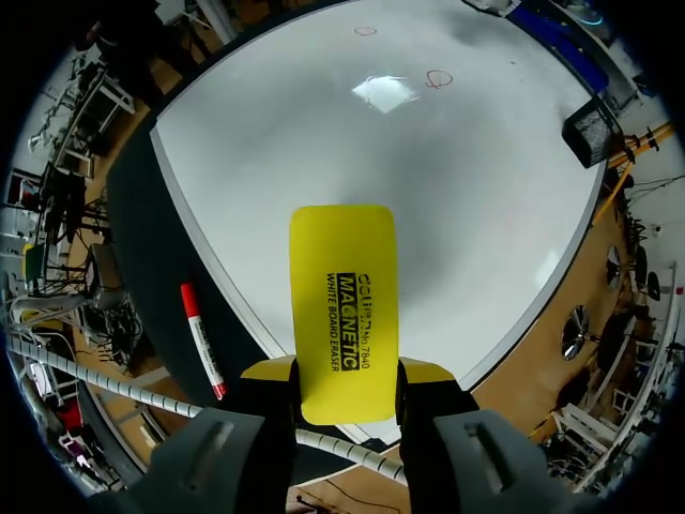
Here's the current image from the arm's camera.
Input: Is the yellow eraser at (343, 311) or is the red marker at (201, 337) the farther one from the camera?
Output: red marker
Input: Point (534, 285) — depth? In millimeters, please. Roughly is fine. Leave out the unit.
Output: 181
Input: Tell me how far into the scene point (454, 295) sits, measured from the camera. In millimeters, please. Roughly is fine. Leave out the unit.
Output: 187
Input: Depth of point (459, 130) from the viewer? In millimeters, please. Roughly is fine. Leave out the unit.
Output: 193
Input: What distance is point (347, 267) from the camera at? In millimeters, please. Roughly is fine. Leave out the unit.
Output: 93
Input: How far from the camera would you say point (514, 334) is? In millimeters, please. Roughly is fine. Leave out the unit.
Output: 180
